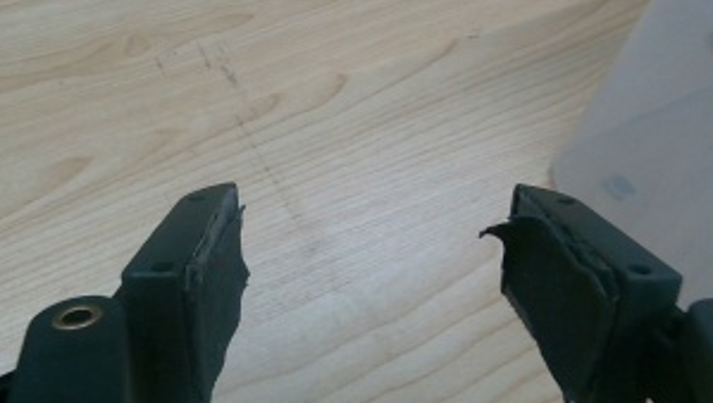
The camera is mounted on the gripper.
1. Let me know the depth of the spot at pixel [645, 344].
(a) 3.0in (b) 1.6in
a
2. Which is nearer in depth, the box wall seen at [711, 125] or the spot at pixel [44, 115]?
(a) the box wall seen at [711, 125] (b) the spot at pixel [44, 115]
a
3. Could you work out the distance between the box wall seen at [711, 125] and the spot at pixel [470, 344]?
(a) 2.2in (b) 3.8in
b
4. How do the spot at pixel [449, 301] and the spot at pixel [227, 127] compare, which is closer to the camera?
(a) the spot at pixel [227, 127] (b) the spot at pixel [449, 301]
b
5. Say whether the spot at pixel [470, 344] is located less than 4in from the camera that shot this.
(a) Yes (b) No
b
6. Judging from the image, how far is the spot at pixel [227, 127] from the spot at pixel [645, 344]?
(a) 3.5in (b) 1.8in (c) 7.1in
c
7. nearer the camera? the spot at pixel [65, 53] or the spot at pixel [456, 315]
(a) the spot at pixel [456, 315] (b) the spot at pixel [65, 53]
a
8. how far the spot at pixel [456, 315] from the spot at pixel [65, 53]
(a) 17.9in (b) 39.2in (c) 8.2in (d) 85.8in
c
